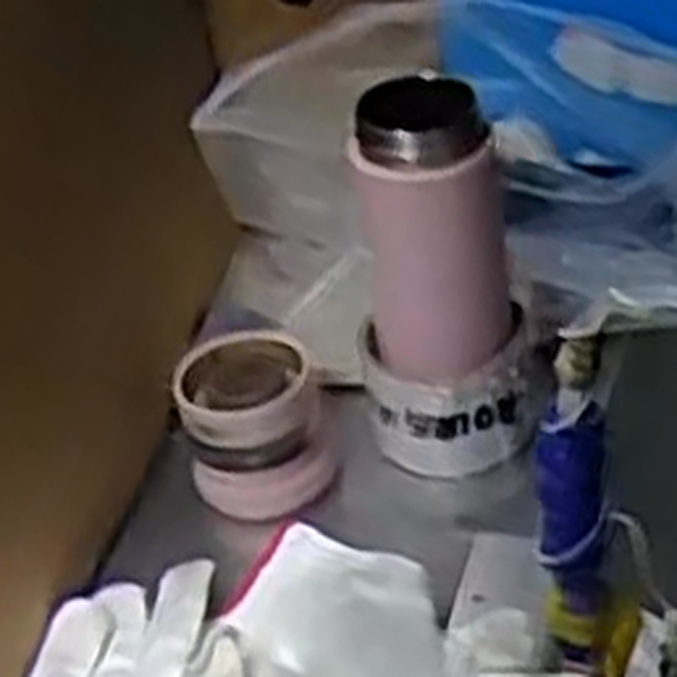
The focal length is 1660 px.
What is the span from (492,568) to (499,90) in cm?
29.2

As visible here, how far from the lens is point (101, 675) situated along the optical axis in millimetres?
715

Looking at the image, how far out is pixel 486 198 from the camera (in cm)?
77.7

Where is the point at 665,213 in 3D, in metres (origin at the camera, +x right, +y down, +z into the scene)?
(0.172, -0.066, 0.879)

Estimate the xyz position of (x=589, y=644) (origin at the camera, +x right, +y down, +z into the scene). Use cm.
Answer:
(10.3, 12.5, 67.1)

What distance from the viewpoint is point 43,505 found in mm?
742

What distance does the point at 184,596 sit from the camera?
0.734 m

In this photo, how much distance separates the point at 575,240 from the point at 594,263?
0.019 meters

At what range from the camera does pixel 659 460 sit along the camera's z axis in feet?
4.055

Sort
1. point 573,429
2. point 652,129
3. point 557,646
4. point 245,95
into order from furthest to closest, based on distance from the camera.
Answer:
point 652,129 > point 245,95 > point 557,646 > point 573,429

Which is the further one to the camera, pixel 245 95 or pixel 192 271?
pixel 192 271

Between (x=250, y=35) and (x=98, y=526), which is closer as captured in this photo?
(x=98, y=526)

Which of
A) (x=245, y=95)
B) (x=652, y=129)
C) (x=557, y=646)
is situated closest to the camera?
(x=557, y=646)

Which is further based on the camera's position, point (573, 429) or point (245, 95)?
point (245, 95)

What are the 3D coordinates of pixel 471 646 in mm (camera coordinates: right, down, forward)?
(55, 129, 687)

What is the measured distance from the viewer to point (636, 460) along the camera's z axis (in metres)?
1.239

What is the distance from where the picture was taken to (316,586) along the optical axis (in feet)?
2.376

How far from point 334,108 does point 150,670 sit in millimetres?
309

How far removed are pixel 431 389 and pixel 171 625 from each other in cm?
16.5

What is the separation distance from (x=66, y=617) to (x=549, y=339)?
28.6 cm

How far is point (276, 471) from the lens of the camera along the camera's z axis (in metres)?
0.787

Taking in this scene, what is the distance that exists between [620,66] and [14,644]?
15.69 inches

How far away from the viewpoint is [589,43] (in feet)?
2.689
